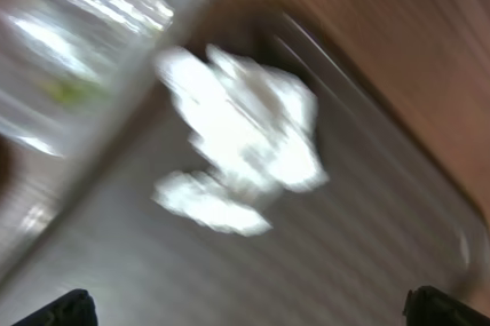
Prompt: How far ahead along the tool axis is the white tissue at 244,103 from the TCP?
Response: 15.3 cm

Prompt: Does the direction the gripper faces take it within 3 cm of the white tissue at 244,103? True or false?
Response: true

